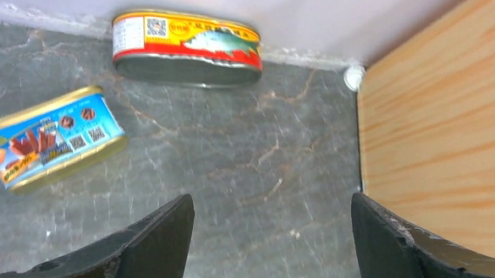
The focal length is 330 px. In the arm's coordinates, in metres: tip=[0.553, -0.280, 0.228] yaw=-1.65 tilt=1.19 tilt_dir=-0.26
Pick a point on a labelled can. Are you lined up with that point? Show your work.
Labelled can: pixel (162, 46)
Spot straight below the gripper: (188, 228)
Gap right in the picture ≈ -0.045 m
Gap up in the picture ≈ 0.153 m
Picture right, in the arm's axes = (cos(yaw), sin(yaw)) = (cos(-1.65), sin(-1.65)) = (-0.079, -0.997)
Picture up, in the arm's axes = (-sin(yaw), cos(yaw)) = (0.997, -0.079)
Move = gap right × picture right + gap up × picture up = -0.045 × (-0.079, -0.997) + 0.153 × (0.997, -0.079) = (0.156, 0.033) m
Goal = tip + move = (0.553, -0.280) + (0.156, 0.033) = (0.709, -0.247) m
Length of the move = √(0.156² + 0.033²) = 0.159 m
Lined up (within 0.02 m)? 0.159 ≥ 0.02, so no
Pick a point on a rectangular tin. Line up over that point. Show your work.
Rectangular tin: pixel (68, 133)
Spot straight below the gripper: (188, 228)
Gap right in the picture ≈ -0.108 m
Gap up in the picture ≈ 0.070 m
Picture right, in the arm's axes = (cos(yaw), sin(yaw)) = (cos(-1.65), sin(-1.65)) = (-0.079, -0.997)
Picture up, in the arm's axes = (-sin(yaw), cos(yaw)) = (0.997, -0.079)
Move = gap right × picture right + gap up × picture up = -0.108 × (-0.079, -0.997) + 0.070 × (0.997, -0.079) = (0.078, 0.102) m
Goal = tip + move = (0.553, -0.280) + (0.078, 0.102) = (0.631, -0.178) m
Length of the move = √(0.078² + 0.102²) = 0.128 m
Lined up already (within 0.02 m)? 0.128 ≥ 0.02, so no
